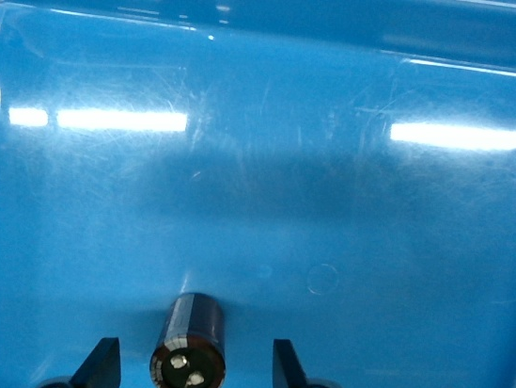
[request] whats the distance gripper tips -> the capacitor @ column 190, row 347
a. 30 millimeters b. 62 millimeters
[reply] a
